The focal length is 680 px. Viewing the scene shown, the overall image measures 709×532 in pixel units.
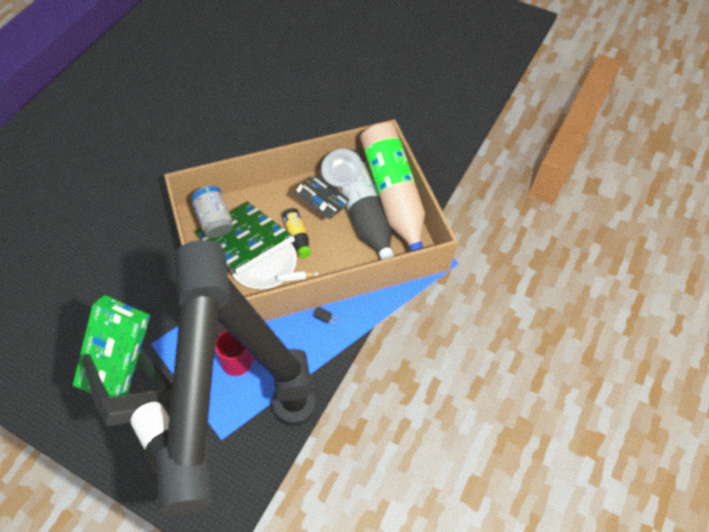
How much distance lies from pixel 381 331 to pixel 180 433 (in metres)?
1.603

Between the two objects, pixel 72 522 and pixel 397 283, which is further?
pixel 72 522

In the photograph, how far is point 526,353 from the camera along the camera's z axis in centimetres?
246.0

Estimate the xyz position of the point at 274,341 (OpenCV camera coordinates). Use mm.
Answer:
(-137, 130, 1154)

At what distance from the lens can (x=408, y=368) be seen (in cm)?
240.7

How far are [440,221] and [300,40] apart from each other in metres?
0.839

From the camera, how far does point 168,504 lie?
34.86 inches

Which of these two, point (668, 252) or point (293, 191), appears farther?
point (668, 252)

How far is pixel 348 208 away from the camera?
168.0cm

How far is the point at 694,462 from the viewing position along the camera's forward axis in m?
2.277

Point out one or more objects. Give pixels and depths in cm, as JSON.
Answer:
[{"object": "bottle", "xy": [368, 212], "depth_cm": 163.0}, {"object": "jar", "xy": [212, 212], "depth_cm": 156.6}, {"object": "mug", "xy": [233, 350], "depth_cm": 151.5}]

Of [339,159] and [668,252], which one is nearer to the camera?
[339,159]

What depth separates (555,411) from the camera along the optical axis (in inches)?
92.43

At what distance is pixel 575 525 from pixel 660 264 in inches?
43.05

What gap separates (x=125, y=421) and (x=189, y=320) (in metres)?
0.206

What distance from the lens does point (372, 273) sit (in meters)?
1.542

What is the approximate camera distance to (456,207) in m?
2.795

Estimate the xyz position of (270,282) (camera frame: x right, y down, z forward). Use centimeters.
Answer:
(-19.8, 3.8, 160.1)
